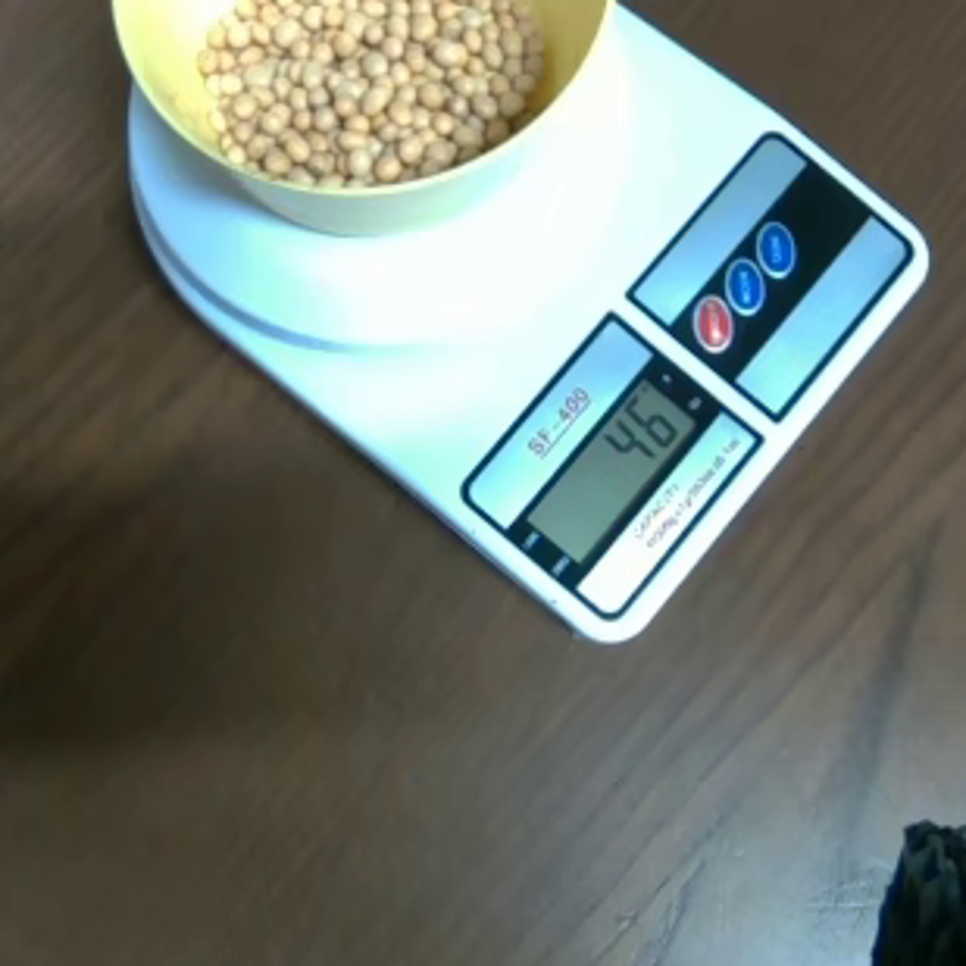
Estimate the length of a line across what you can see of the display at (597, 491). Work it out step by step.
True span ≈ 5.1 cm
Edge pixels: (556, 542), (673, 400)
Span in the image = √((673 - 556)² + (542 - 400)²) = 184 px
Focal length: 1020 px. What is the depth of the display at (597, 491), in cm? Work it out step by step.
Depth = focal length · true span / span in the image = 1020 · 5.1 / 184 = 28.3 cm
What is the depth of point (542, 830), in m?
0.28
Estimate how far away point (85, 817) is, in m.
0.28
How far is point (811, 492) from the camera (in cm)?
29.0
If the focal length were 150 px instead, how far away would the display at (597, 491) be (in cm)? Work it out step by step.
Depth = focal length · true span / span in the image = 150 · 5.1 / 184 = 4.2 cm
